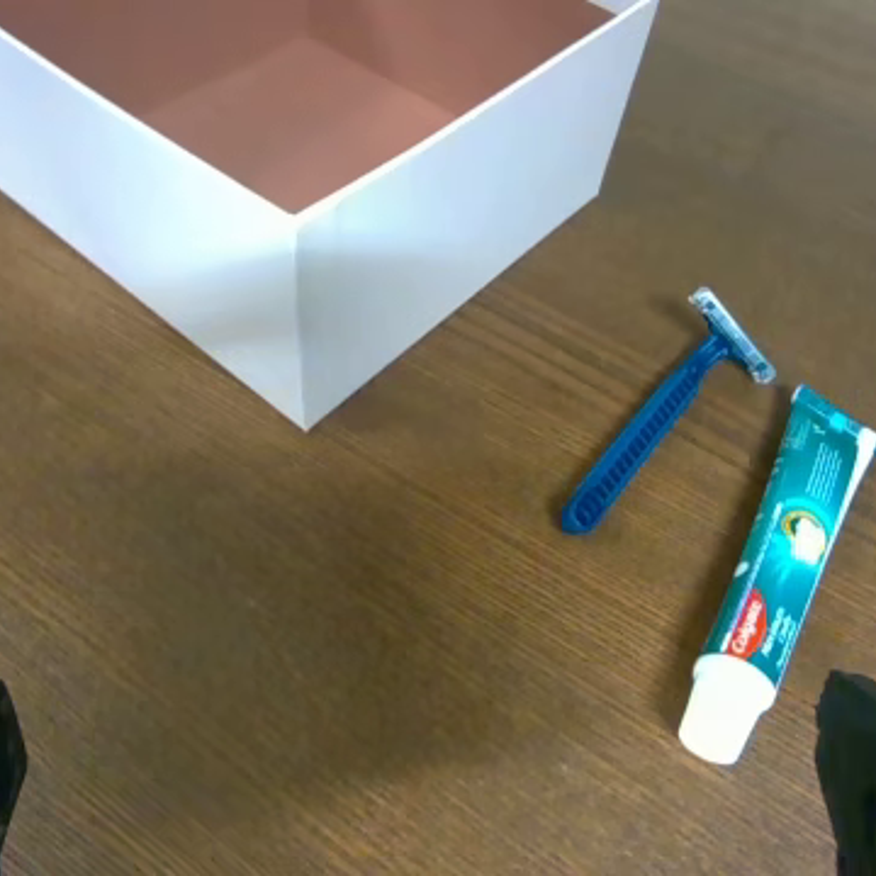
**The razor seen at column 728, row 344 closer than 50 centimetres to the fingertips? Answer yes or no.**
yes

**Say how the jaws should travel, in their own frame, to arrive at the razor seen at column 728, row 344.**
12.6 centimetres right, 2.4 centimetres down, 22.2 centimetres forward

